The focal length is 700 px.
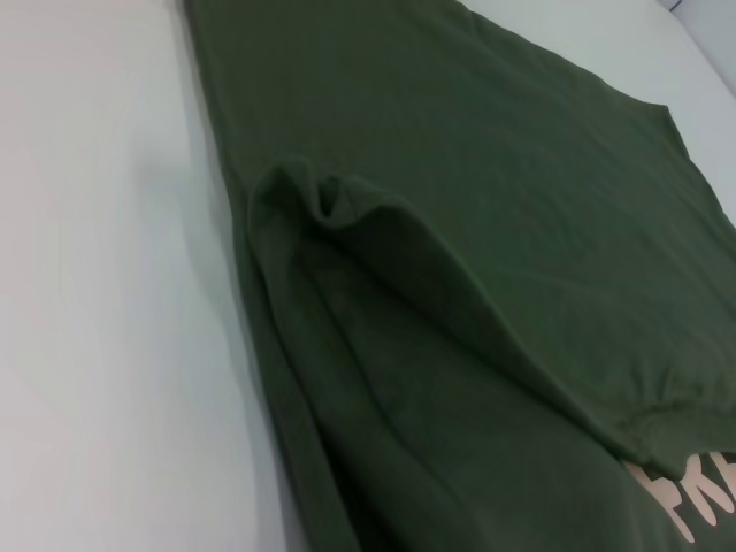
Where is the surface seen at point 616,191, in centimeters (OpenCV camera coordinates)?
(17.6, -6.0, 48.4)

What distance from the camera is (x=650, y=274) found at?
1.413 feet

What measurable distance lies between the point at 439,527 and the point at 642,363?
0.188m

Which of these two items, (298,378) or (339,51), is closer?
(298,378)

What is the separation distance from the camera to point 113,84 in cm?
25.1

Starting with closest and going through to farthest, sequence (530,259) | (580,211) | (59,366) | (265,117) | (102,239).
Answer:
(59,366) < (102,239) < (265,117) < (530,259) < (580,211)

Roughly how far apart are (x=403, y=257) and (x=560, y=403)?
88mm

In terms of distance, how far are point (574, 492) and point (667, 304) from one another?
20.2 cm

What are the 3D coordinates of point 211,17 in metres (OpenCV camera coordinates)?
(-0.066, -0.116, 0.312)

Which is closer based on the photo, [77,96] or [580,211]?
[77,96]

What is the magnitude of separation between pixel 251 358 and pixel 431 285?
0.281 feet

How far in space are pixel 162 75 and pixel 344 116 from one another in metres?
0.090

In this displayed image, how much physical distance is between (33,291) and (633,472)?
0.791 feet

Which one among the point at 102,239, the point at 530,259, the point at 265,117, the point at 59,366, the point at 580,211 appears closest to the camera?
the point at 59,366

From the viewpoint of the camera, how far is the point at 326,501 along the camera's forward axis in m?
0.201

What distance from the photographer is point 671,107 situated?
70.1 cm

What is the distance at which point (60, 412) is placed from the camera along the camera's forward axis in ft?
0.563

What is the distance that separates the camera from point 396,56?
0.401m

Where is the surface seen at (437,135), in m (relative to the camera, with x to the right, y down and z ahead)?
(0.041, -0.077, 0.375)

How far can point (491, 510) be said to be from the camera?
0.234 metres

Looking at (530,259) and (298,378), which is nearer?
(298,378)

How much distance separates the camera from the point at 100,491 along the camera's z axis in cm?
16.6

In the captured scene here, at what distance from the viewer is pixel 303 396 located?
0.218 m
